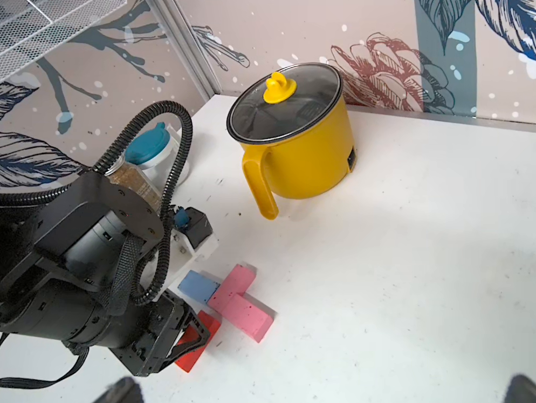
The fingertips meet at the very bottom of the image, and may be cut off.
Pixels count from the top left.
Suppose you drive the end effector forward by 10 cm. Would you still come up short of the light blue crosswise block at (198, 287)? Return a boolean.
True

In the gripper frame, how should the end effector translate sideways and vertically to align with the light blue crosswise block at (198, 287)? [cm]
16.9 cm to the left; 23.8 cm down.

